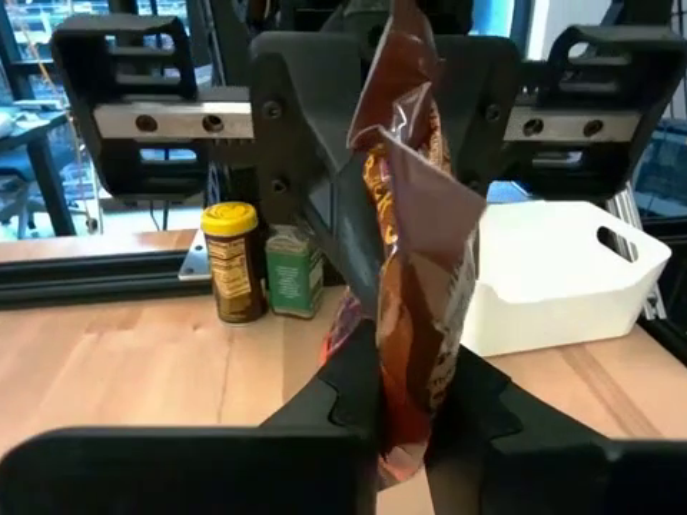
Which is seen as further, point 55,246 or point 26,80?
point 26,80

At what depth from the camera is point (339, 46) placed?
0.121 metres

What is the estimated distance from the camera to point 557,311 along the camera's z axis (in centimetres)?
37.8

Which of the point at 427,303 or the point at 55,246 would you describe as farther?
the point at 55,246

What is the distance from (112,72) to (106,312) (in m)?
0.383

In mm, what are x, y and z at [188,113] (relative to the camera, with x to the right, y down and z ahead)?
(-47, -44, 140)

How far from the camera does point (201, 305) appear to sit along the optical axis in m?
0.471

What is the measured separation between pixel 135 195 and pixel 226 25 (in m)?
0.313

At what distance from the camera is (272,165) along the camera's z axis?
0.137 meters

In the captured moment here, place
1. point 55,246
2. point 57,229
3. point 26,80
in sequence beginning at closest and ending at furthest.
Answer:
point 55,246 < point 57,229 < point 26,80

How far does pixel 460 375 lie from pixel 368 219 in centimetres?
4.0

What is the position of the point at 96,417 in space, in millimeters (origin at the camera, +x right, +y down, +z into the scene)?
(-184, 119, 341)

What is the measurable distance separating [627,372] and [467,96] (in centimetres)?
34.8

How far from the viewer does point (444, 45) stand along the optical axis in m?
0.120

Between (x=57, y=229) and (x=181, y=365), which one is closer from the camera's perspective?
(x=181, y=365)

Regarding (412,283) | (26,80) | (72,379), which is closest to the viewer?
(412,283)

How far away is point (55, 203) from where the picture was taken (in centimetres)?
200.3

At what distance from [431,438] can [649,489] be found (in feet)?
0.154

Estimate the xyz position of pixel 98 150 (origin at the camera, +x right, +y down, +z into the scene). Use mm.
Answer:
(-76, -33, 143)

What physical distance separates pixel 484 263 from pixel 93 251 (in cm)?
46.7

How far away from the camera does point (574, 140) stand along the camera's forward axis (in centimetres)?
15.5

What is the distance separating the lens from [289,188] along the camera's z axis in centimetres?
14.2

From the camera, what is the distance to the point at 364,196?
0.334ft
